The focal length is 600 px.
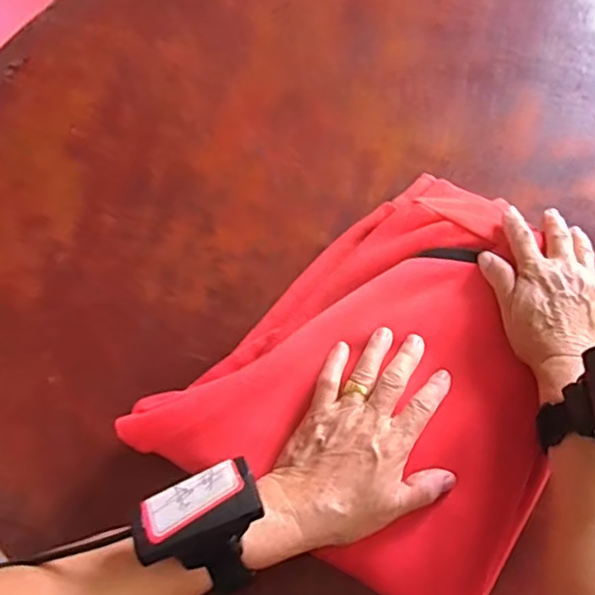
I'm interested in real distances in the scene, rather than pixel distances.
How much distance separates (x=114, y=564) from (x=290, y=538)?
100 mm

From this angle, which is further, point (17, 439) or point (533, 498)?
point (17, 439)

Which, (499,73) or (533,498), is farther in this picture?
(499,73)

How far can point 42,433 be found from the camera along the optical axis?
0.479 m

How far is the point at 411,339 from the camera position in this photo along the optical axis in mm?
461

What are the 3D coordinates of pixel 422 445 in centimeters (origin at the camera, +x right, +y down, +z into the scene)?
(9.1, 10.6, 42.4)

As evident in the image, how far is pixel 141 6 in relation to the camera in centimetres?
65.8

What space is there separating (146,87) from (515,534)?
0.523 metres

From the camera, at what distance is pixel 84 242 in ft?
1.820

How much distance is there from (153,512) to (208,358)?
0.170 metres

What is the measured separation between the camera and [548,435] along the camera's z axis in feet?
1.261

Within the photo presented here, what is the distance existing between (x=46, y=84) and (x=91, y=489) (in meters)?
0.397

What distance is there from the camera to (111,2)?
0.664m

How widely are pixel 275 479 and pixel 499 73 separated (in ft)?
1.539

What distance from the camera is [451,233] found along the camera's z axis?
0.504 meters

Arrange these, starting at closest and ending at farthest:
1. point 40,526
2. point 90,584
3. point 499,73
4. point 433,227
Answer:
point 90,584 < point 40,526 < point 433,227 < point 499,73

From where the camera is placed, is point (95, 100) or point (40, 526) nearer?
point (40, 526)

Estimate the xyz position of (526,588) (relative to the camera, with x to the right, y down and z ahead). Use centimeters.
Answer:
(15.8, 20.0, 40.0)

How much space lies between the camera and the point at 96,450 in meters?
0.465

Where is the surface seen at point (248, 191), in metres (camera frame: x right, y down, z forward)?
(-0.042, -0.099, 0.571)

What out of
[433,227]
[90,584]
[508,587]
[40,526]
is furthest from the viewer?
[433,227]

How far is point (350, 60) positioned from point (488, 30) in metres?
0.161

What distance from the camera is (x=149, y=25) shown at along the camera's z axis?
64.5 centimetres
